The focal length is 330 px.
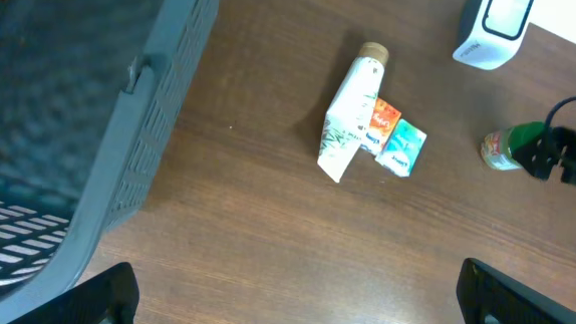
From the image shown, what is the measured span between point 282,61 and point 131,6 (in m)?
0.22

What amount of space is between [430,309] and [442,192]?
0.602 ft

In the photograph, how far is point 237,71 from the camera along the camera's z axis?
19.22 inches

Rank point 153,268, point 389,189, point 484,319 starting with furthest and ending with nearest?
1. point 389,189
2. point 153,268
3. point 484,319

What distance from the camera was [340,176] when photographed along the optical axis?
0.47 meters

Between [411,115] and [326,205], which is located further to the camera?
[411,115]

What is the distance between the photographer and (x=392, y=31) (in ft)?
1.79

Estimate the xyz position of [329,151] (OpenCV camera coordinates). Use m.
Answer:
(0.057, -0.014, 0.445)

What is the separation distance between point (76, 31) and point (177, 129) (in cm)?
18.5

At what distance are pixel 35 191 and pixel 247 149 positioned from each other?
266mm

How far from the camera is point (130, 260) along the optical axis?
0.43 m

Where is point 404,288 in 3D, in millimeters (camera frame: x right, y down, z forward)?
(178, 193, 486)

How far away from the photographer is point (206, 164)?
0.46 m

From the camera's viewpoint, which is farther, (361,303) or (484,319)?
(361,303)

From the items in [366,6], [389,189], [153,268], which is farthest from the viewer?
[366,6]

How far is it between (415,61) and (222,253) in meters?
0.44

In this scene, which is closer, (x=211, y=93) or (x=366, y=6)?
(x=211, y=93)

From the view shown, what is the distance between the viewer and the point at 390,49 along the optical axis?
540 millimetres

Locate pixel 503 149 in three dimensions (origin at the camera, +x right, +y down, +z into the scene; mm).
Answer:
(329, -18, 482)

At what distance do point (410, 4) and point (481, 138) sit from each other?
0.26 meters

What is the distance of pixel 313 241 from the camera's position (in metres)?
0.47

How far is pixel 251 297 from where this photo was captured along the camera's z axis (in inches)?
17.59

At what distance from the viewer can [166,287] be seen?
43.0 centimetres
